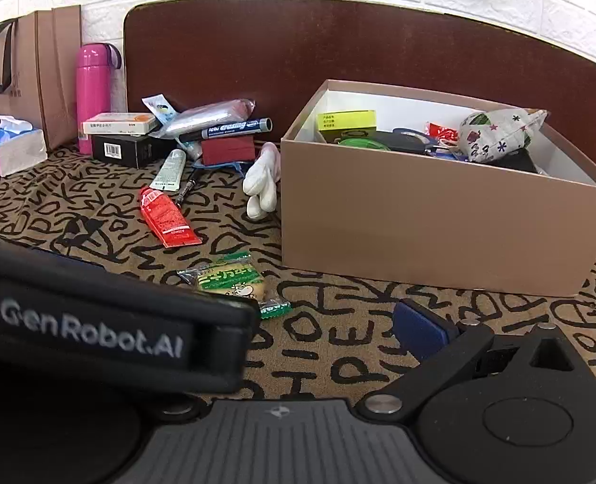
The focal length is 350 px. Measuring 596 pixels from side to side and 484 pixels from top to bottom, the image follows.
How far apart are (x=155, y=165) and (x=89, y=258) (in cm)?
22.6

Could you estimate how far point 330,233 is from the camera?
0.282 m

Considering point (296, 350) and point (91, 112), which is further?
point (91, 112)

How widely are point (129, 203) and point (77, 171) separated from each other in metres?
0.136

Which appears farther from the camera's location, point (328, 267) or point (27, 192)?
point (27, 192)

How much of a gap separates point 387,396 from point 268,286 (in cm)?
21.6

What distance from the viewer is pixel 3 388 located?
0.048 metres

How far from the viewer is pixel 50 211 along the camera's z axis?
1.154ft

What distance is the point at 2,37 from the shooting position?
399 millimetres

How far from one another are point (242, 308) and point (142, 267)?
0.251 metres

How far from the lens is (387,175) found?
241 millimetres

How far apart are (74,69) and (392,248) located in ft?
2.009

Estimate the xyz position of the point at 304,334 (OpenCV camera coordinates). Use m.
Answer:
(0.005, 0.064, 0.243)

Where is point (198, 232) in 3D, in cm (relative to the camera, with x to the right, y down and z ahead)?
(-9.7, -0.9, 34.1)

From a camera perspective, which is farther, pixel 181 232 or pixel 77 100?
pixel 77 100

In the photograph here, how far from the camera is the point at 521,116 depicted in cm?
30.9

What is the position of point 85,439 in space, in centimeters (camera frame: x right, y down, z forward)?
(-3.4, 3.3, 4.4)

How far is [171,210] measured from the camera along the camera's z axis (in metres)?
0.346

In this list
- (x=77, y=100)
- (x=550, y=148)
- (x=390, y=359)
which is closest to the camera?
(x=390, y=359)

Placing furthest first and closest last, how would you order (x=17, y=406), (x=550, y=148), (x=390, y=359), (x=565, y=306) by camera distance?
(x=550, y=148) → (x=565, y=306) → (x=390, y=359) → (x=17, y=406)

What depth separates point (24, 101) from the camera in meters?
0.457

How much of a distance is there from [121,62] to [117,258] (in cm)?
39.5

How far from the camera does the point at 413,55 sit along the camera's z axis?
0.417 metres
